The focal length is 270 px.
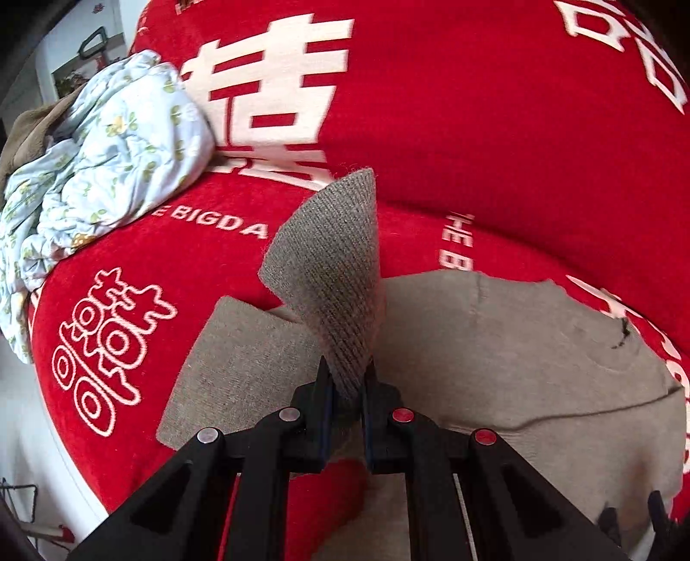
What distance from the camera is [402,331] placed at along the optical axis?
0.629ft

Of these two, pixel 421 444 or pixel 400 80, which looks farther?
pixel 400 80

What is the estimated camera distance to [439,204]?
283mm

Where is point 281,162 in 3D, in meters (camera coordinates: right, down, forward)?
(-0.098, -0.196, 0.351)

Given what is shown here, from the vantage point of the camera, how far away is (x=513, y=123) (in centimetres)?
17.6

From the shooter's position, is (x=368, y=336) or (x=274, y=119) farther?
(x=274, y=119)

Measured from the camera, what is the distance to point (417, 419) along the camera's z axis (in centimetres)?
7.5

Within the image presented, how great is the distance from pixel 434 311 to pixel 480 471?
15.6cm

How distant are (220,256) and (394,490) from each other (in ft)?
0.886

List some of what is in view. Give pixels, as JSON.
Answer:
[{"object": "white floor", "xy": [22, 432]}, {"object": "crumpled light-blue floral garment", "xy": [108, 164]}, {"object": "brown cloth", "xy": [30, 130]}]

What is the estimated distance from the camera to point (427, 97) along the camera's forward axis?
8.20 inches

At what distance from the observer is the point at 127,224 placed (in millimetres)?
290

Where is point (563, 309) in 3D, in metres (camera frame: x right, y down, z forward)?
(0.223, 0.015, 0.208)

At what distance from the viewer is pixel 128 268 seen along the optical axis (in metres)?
0.242

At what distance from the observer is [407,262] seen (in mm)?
262

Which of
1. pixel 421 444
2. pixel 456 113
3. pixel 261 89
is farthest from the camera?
pixel 261 89

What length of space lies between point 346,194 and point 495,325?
0.547ft

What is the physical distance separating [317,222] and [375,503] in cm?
15.5
